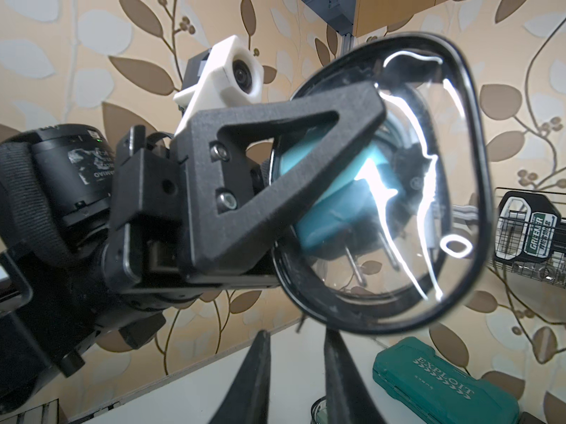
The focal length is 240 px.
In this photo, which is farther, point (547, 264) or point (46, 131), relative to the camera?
point (547, 264)

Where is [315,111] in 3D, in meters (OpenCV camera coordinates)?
(0.013, -0.037, 0.091)

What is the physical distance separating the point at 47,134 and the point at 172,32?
18.68 inches

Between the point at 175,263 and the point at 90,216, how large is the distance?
10.1 cm

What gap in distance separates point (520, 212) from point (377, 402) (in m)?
0.46

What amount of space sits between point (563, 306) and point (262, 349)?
709 millimetres

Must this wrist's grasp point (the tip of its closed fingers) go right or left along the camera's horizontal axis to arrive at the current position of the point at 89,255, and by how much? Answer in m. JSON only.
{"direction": "left", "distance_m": 0.124}

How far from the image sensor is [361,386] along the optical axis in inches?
2.63

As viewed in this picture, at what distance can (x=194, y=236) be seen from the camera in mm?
88

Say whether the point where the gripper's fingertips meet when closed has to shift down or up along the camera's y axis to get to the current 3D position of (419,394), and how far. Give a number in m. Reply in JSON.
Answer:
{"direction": "down", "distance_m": 0.308}

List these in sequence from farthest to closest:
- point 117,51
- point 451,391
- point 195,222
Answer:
point 451,391 > point 117,51 > point 195,222

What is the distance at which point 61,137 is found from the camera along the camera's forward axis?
16.4 cm

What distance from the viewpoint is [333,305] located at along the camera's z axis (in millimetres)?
83

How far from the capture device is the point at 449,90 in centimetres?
7.5

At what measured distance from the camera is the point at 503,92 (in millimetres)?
534

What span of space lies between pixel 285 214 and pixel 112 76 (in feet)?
1.79

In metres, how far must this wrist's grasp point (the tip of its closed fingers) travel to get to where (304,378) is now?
0.58

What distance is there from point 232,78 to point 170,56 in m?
0.47

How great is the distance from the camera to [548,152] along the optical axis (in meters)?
0.48

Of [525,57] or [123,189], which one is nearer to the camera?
[123,189]

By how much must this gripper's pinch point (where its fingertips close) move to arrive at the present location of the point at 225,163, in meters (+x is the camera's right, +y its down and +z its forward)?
(-0.028, -0.068, 0.002)

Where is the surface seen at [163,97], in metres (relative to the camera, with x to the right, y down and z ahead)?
(-0.253, -0.229, 0.515)

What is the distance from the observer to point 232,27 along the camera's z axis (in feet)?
1.93

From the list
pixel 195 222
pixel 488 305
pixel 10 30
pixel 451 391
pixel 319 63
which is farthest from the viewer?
pixel 319 63

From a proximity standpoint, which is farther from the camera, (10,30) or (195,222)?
(10,30)

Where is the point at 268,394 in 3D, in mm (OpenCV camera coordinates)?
(-5, 61, 87)

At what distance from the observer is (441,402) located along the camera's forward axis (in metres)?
0.47
